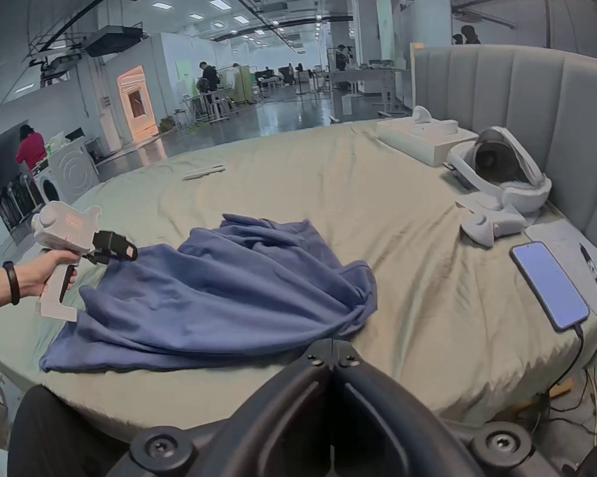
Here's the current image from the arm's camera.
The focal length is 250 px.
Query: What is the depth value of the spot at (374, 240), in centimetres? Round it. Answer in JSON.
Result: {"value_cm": 38}
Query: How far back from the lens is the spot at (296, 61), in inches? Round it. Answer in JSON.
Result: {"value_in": 229}
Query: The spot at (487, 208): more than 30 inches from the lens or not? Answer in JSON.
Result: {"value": false}
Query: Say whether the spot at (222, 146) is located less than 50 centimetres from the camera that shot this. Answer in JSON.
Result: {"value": false}
